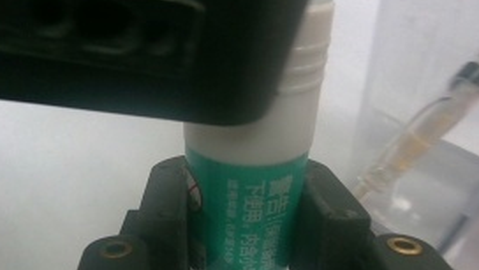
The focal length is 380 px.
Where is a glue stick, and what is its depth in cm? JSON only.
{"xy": [247, 159], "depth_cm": 7.6}
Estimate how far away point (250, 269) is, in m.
0.09
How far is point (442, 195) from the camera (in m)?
0.16
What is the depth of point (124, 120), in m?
0.22
